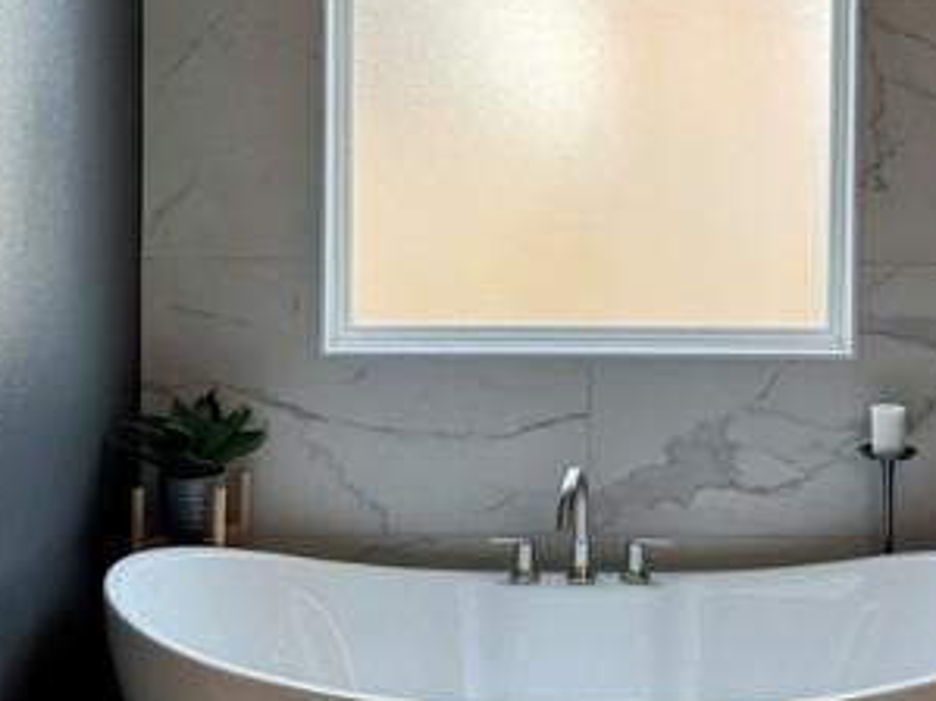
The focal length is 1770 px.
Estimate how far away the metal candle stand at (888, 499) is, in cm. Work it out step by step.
Opposite edges: (887, 451), (886, 554)
Real size ≈ 19.7 cm
Size in pixels = √((887 − 886)² + (554 − 451)²) = 103 px
Depth = focal length × real size ÷ size in pixels = 1770 × 19.7 ÷ 103 = 338.5 cm
